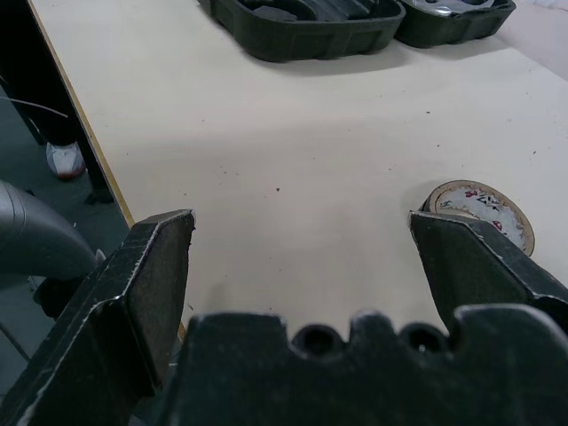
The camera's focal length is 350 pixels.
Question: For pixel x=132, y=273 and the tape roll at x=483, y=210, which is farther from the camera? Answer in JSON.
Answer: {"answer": "tape roll at x=483, y=210"}

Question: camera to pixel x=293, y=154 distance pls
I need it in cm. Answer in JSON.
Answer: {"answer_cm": 18.9}

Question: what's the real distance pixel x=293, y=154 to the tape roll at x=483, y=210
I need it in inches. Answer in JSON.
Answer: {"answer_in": 3.9}

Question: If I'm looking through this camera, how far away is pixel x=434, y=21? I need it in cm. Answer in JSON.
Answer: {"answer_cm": 28.3}

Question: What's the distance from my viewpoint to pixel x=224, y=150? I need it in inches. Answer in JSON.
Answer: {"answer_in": 7.1}

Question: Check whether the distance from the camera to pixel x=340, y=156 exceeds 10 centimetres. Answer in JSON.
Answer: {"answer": true}

